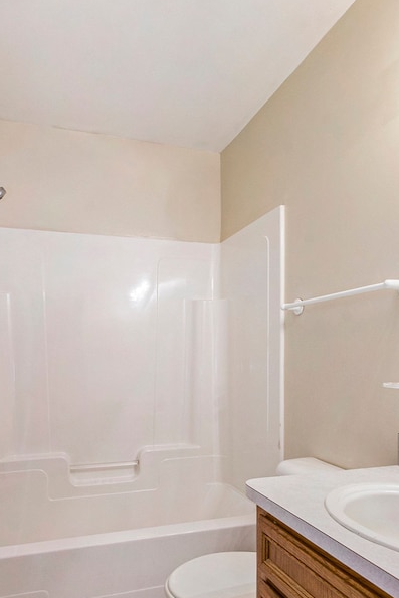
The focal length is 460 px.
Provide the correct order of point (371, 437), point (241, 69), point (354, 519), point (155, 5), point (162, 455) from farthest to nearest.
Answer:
point (162, 455) > point (241, 69) > point (155, 5) > point (371, 437) > point (354, 519)

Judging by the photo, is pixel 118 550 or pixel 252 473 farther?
pixel 252 473

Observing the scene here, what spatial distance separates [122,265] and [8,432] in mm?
1116

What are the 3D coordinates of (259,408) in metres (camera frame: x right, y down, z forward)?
(0.30, 0.56, 2.28)

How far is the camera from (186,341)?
2790 millimetres

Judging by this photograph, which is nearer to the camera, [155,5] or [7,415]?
[155,5]

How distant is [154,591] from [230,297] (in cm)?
159

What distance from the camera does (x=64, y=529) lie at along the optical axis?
234 centimetres

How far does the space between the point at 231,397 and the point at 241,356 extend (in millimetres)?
291

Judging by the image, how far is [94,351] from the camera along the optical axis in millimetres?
2619

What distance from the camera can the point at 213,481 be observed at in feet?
8.75

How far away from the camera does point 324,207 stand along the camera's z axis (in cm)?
188

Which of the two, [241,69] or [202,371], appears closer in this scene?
[241,69]

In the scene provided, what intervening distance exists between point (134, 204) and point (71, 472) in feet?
5.20

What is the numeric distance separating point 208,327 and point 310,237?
1.06m

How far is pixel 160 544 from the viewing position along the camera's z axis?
1.88 meters

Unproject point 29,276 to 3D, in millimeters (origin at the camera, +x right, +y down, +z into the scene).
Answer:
(-924, -105, 2555)

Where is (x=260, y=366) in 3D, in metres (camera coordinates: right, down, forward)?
(0.31, 0.35, 2.30)

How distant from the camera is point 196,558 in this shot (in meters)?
1.75

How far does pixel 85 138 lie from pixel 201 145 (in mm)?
672

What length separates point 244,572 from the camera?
1.56m

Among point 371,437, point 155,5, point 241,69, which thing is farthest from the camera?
point 241,69

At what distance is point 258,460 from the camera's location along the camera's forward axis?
2.24 meters
